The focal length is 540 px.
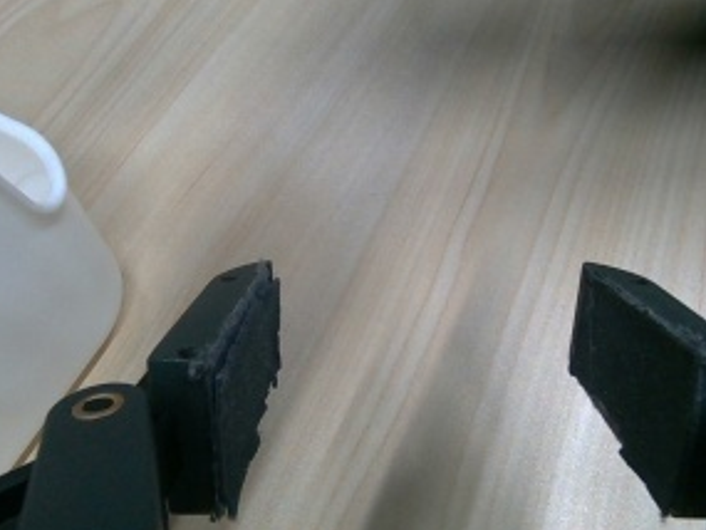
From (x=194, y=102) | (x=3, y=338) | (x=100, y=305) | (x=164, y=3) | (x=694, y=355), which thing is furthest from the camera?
(x=164, y=3)

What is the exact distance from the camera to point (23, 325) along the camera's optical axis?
0.126 m

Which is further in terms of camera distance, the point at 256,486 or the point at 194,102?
the point at 194,102

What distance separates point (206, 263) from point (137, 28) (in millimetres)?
104

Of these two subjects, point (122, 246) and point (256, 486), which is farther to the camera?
point (122, 246)

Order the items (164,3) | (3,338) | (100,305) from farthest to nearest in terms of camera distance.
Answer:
(164,3) > (100,305) > (3,338)

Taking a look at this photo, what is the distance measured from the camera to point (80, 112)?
0.609 ft

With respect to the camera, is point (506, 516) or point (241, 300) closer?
point (241, 300)

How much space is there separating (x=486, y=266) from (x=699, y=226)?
0.069m

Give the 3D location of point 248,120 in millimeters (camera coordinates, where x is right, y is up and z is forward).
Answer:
(-35, 49, 183)

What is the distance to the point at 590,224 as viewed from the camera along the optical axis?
0.162 meters

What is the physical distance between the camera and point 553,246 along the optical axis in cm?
15.9

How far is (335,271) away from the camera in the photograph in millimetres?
158

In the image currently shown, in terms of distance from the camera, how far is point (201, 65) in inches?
7.62

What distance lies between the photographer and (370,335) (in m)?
0.149

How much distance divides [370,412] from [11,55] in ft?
0.589

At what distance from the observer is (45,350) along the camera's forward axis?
135 mm

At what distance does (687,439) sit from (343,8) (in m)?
0.188

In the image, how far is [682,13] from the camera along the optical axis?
0.200 metres

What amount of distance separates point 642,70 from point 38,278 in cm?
20.1

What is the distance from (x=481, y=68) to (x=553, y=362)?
0.108 meters

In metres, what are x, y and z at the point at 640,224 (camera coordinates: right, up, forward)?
(0.089, 0.013, 0.161)

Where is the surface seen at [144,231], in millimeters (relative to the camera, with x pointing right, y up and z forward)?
(-62, 10, 165)
